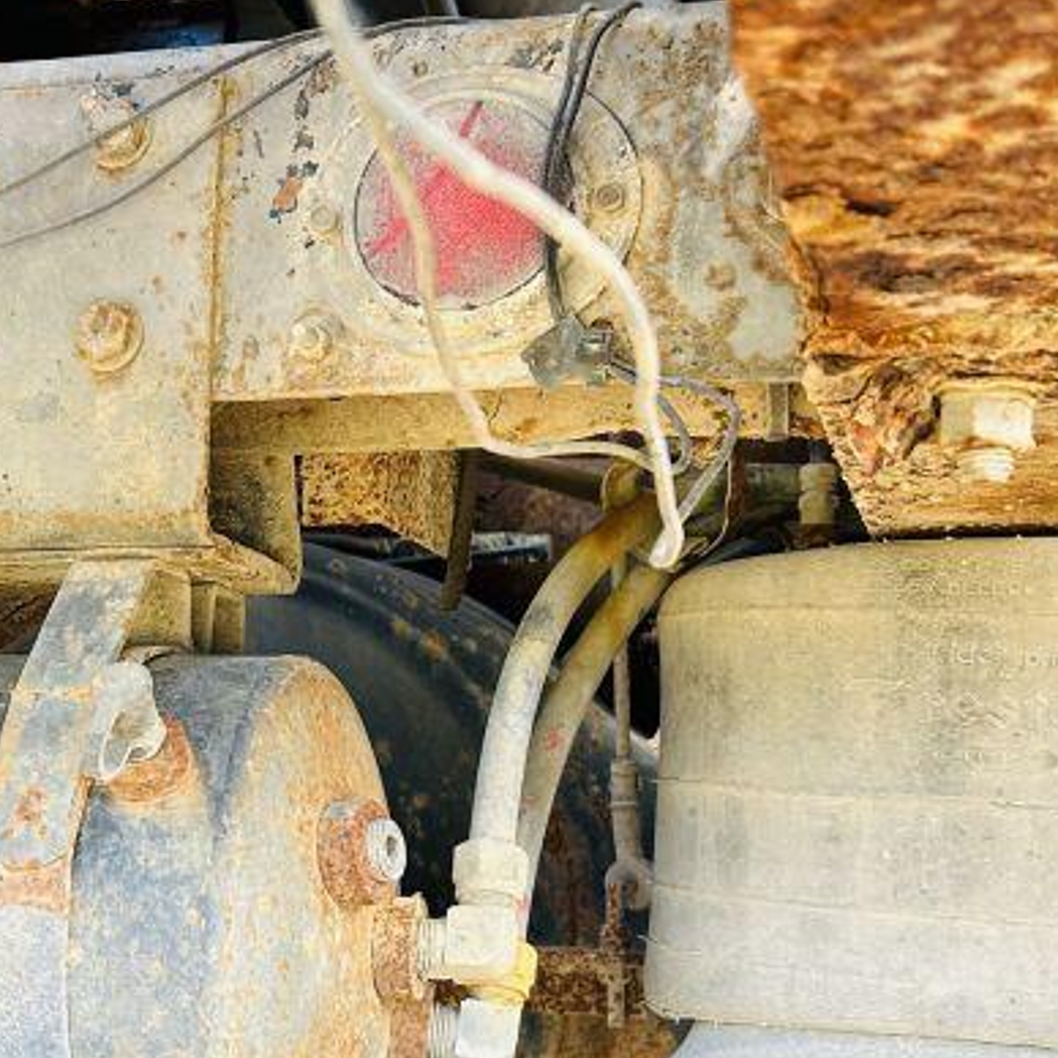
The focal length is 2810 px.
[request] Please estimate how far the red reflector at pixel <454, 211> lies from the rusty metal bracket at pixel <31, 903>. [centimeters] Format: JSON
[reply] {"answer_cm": 27.3}
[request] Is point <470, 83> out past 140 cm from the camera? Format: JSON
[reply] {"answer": false}
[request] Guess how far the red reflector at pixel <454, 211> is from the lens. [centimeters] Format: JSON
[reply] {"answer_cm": 94.8}
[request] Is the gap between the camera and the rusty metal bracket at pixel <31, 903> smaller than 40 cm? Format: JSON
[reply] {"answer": false}
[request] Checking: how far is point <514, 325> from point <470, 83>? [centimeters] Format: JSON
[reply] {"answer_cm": 8.8}
